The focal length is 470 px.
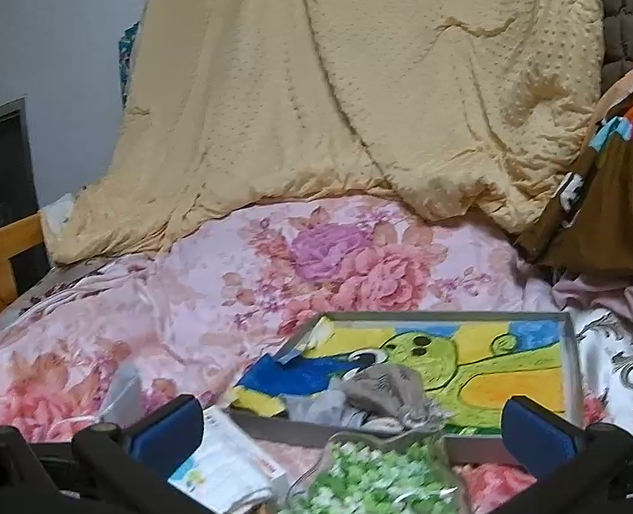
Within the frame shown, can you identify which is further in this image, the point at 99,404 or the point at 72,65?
the point at 72,65

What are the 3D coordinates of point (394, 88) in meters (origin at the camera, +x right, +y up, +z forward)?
(0.164, 0.368, 0.958)

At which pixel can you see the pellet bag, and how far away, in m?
(378,485), 0.332 m

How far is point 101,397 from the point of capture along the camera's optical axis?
1.604 ft

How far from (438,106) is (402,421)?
2.434 feet

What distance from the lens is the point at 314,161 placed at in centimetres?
88.0

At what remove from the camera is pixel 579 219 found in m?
0.56

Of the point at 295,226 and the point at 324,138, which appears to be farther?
the point at 324,138

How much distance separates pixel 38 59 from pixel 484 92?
152.7cm

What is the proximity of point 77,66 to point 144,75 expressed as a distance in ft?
1.38

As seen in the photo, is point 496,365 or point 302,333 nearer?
point 496,365

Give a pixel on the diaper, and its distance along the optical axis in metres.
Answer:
(227, 472), 0.335 metres

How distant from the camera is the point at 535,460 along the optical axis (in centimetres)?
9.8

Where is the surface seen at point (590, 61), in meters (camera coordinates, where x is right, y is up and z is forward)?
(0.454, 0.342, 0.641)

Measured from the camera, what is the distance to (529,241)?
0.64 metres

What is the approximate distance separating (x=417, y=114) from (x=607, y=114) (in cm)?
40.5

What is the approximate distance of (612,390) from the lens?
0.40m

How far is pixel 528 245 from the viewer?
0.63 metres

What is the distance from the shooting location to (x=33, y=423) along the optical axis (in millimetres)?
409
